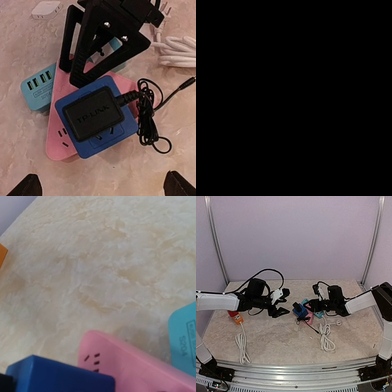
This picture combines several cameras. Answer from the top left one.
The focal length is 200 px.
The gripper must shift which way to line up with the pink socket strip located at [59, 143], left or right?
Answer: Left
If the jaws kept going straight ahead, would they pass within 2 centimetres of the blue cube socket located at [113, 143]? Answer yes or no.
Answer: No
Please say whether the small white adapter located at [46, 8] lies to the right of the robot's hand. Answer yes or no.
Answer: No
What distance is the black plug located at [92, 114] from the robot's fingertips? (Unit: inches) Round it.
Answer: Roughly 2 inches
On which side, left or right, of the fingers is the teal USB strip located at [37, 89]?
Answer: Left
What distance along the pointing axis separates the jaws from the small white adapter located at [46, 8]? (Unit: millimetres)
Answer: Roughly 405 millimetres
